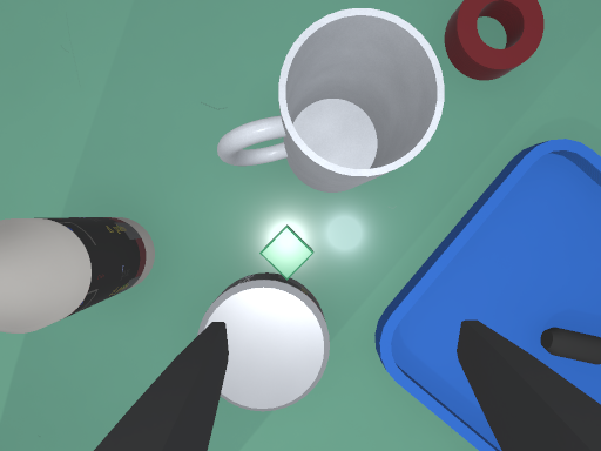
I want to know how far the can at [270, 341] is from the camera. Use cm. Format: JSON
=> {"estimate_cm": 22}
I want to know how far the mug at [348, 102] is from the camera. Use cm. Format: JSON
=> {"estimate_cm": 24}
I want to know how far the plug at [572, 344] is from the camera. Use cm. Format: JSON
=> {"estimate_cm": 24}
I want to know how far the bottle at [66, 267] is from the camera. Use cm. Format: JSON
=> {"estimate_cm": 15}
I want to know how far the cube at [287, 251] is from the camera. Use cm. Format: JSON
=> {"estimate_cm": 22}
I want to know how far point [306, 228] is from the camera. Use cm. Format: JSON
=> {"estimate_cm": 25}
